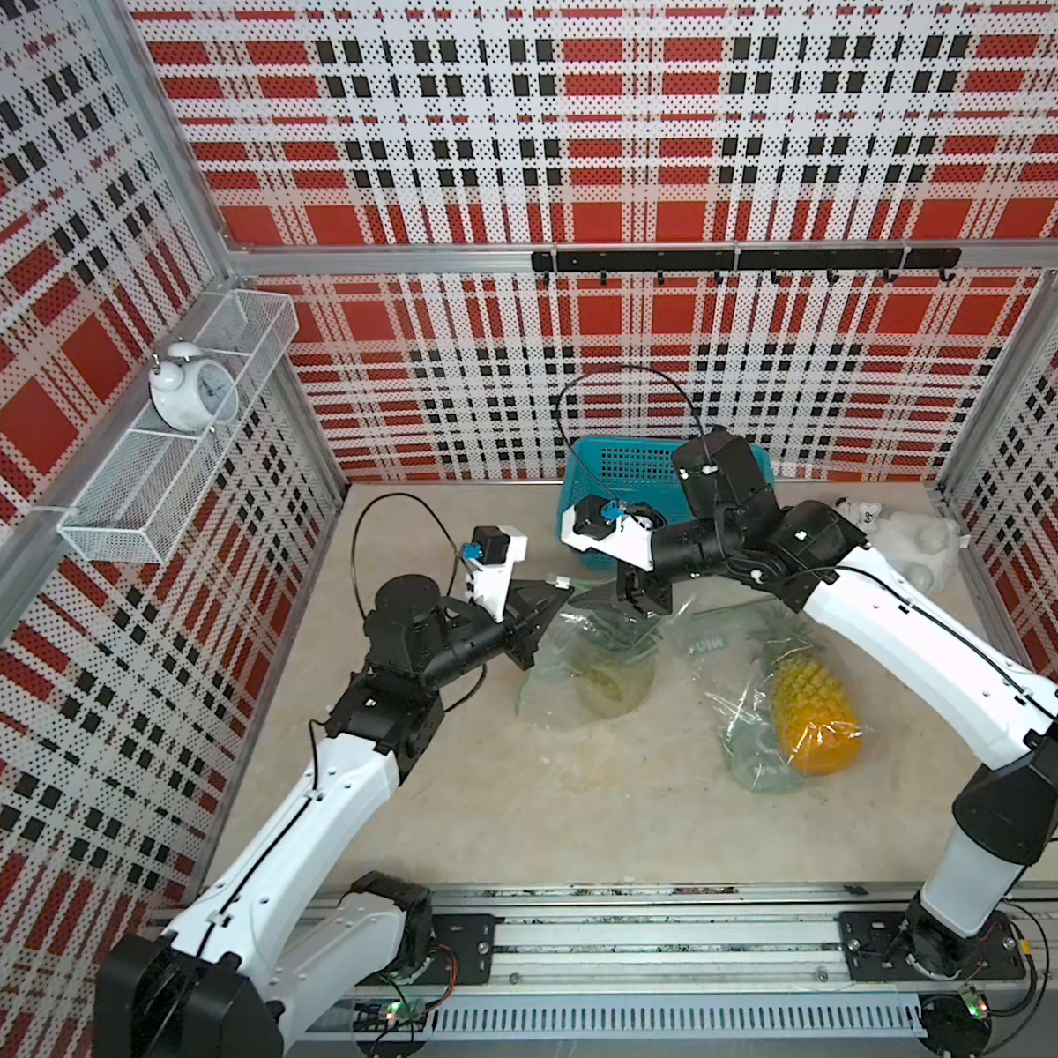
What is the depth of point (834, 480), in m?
1.28
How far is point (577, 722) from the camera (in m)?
0.90
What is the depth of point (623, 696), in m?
0.85
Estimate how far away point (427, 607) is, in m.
0.57
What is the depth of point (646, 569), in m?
0.61
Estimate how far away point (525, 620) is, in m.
0.64
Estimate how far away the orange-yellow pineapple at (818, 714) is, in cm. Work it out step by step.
Opposite edges: (798, 654), (838, 773)
Real size ≈ 16.2 cm
Size in pixels = √((838 - 798)² + (773 - 654)²) = 126 px
Focal length ≈ 650 px
Depth = focal length × real size / size in pixels = 650 × 16.2 / 126 = 83.6 cm
